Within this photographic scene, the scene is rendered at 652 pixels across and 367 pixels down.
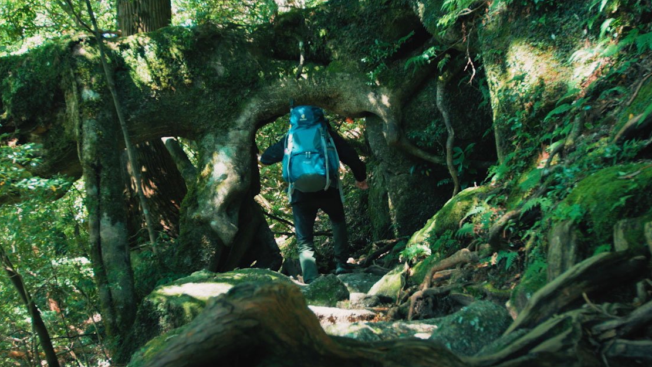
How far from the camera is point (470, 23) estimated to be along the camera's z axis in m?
7.77

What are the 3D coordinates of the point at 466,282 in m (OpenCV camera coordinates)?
(1.36, 0.95, 5.35)

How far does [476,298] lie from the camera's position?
4885 millimetres

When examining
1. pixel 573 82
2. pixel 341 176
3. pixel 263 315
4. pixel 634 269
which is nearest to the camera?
pixel 263 315

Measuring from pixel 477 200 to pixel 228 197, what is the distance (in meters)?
3.78

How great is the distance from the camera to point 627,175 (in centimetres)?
390

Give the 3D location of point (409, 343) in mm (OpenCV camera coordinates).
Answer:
(385, 737, 2543)

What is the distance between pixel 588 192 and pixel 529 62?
307 cm

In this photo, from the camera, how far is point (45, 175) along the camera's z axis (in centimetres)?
858

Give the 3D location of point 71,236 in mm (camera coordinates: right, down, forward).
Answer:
(-3243, 678, 7097)

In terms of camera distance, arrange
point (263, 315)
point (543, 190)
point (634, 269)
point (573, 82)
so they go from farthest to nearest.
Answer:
point (573, 82) → point (543, 190) → point (634, 269) → point (263, 315)

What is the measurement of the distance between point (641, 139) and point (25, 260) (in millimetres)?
6144

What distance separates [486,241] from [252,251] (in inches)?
185

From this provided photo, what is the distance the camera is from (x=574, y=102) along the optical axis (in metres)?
5.80

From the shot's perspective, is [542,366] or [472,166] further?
[472,166]

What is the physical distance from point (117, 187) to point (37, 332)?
2.09 meters

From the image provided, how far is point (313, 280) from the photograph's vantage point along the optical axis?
6616 millimetres

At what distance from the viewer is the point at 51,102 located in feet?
27.2

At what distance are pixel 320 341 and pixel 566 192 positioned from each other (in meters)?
3.13

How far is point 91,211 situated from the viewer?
714 cm

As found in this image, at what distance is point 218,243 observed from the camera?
8.50 metres

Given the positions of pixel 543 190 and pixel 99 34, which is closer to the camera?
pixel 543 190

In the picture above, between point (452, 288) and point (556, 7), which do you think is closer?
point (452, 288)
